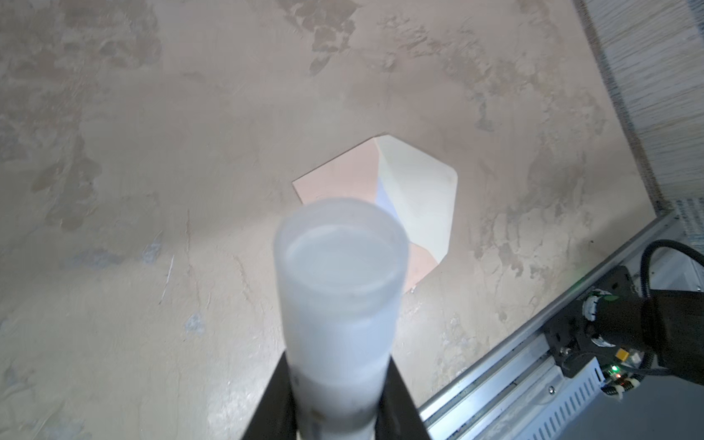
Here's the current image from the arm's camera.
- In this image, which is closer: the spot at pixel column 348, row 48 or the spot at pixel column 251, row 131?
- The spot at pixel column 251, row 131.
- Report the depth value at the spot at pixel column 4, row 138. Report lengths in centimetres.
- 20.6 centimetres.
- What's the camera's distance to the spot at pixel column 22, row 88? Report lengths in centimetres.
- 21.3 centimetres.
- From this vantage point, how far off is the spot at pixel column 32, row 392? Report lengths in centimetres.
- 20.2 centimetres.
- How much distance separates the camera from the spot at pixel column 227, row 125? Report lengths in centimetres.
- 27.1 centimetres.
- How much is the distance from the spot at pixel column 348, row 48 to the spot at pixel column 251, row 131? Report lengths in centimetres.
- 15.7 centimetres.
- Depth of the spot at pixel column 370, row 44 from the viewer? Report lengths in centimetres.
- 34.4 centimetres.
